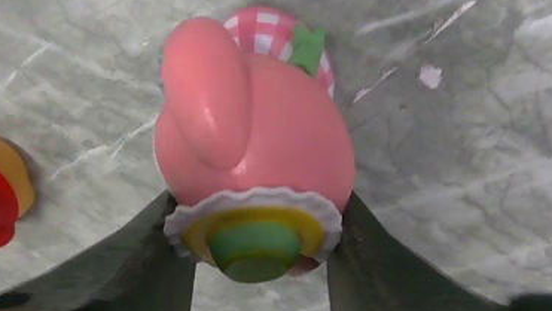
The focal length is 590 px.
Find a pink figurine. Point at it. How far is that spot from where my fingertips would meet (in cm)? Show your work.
Where the fingertips would meet: pixel (261, 196), depth: about 14.9 cm
Pink figurine: pixel (252, 140), depth: about 10.3 cm
Forward = object depth - fingertip depth = 10.3 - 14.9 = -4.6 cm
Right of the fingertips: about 0.0 cm
Down from the fingertips: about -1.5 cm
Total distance = sqrt(forward^2 + right^2 + down^2) = sqrt((-4.6)^2 + 0.0^2 + (-1.5)^2) = 4.8 cm
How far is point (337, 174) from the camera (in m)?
0.113
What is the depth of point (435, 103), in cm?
15.6
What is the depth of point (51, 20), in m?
0.148
